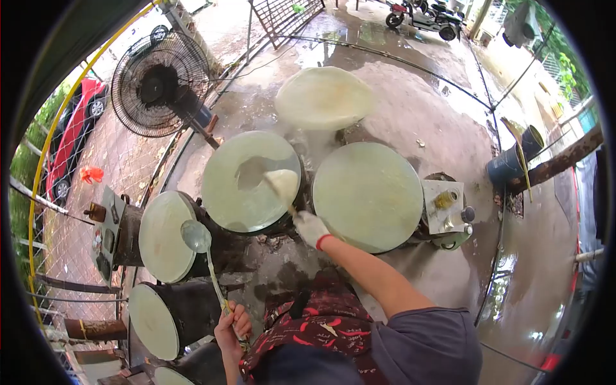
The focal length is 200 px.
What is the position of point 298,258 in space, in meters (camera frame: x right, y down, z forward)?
(-0.079, 0.457, 1.372)

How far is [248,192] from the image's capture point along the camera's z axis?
2.191ft

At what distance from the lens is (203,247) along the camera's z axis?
1.523 ft

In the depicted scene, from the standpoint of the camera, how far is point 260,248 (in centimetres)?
139.0

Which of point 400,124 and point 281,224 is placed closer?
point 281,224

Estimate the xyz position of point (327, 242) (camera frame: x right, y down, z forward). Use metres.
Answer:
(0.044, 0.116, 0.483)

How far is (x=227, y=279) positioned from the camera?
4.355 ft

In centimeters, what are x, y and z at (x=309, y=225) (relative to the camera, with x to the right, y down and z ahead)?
(-0.1, 8.3, 53.5)

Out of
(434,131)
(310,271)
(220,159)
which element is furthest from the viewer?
(434,131)

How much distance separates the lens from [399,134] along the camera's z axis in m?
1.678

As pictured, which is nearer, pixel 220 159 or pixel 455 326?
pixel 455 326

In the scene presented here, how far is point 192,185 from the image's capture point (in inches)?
62.22

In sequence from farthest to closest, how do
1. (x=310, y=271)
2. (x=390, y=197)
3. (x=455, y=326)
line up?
(x=310, y=271)
(x=390, y=197)
(x=455, y=326)

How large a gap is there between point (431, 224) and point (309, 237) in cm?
76.1

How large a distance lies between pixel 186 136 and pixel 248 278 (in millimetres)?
1665

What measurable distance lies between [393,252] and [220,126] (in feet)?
6.515

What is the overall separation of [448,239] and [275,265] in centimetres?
128.2

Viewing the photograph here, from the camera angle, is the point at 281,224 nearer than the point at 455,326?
No

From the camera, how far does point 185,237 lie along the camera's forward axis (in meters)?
0.447

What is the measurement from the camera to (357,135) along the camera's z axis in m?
1.689

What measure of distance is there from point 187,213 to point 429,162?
187.5 cm

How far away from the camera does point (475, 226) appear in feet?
4.481

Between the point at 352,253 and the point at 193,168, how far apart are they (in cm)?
175.7
